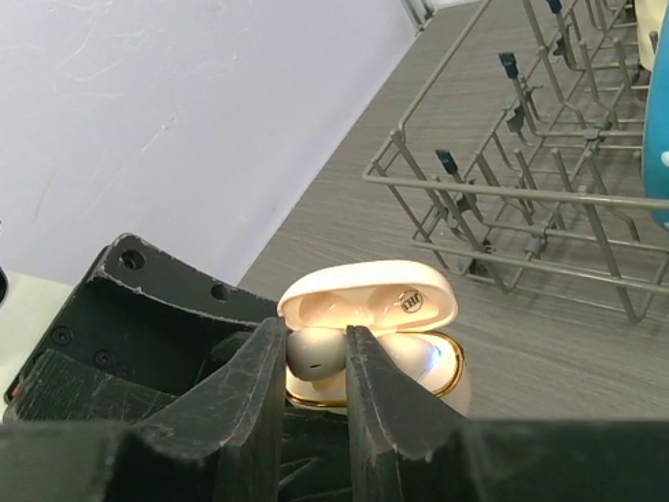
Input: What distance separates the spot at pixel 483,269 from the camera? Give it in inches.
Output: 18.0in
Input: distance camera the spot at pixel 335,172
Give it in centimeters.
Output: 68.9cm
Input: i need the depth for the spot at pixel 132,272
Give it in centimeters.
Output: 17.5cm
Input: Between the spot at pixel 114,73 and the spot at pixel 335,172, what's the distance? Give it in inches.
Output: 11.0in
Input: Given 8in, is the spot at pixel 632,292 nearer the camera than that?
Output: No
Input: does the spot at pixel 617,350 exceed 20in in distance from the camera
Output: No
